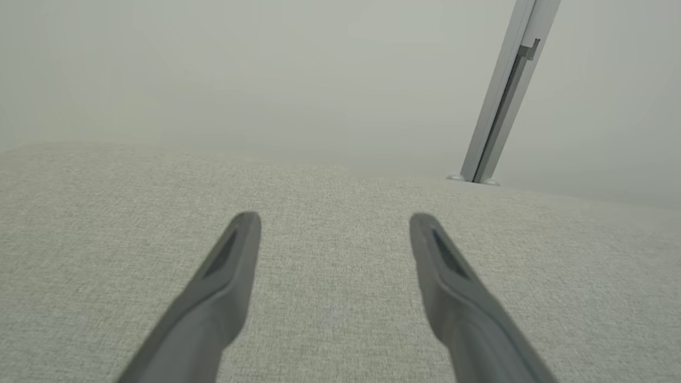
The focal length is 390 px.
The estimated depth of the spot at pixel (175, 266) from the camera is 26.6 centimeters.
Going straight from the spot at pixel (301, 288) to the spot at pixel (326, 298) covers 1.9 centimeters.
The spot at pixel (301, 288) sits 25.9 centimeters from the camera.
